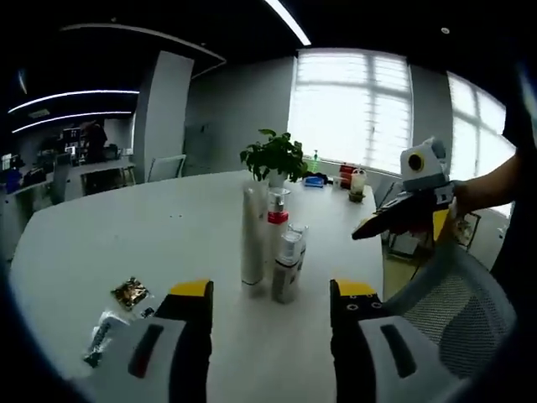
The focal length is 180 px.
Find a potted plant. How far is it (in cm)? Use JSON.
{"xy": [277, 159], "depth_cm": 92.4}
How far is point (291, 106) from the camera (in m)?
2.384
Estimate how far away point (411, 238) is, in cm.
165.0
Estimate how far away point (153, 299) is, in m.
0.207
